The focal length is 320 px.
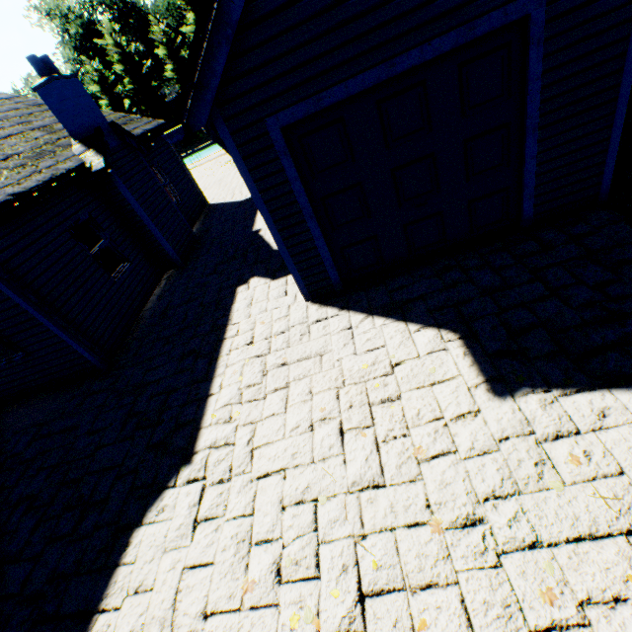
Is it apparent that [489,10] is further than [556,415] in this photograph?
Yes

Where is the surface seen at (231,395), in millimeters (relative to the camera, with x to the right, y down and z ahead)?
(-1337, 1259, 5004)

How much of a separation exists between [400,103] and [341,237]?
2.02 m

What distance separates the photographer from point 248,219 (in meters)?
11.1

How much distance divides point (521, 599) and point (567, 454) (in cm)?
125

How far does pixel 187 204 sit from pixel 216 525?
1240 cm

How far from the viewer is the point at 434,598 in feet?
8.21

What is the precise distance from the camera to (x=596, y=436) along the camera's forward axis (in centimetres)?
288

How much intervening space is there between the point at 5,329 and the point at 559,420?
9.10 m

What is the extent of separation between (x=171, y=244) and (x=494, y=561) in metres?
10.4

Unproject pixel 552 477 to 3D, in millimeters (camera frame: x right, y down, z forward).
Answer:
(2083, 1422, 2783)

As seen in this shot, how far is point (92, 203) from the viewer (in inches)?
320

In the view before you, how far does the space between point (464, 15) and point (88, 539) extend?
7839mm

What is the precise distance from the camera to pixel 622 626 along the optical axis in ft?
6.84

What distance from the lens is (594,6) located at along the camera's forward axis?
11.9 feet

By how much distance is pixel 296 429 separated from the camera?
13.5ft

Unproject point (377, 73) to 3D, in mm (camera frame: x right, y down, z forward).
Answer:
(768, -3018, 3934)

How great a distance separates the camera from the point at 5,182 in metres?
6.29

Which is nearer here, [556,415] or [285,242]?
[556,415]

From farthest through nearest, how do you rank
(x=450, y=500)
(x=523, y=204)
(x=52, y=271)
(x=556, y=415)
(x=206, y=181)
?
1. (x=206, y=181)
2. (x=52, y=271)
3. (x=523, y=204)
4. (x=556, y=415)
5. (x=450, y=500)

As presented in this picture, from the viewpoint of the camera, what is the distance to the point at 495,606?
92.7 inches

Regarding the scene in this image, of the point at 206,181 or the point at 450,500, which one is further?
the point at 206,181

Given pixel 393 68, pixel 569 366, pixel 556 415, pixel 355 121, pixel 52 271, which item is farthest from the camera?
pixel 52 271
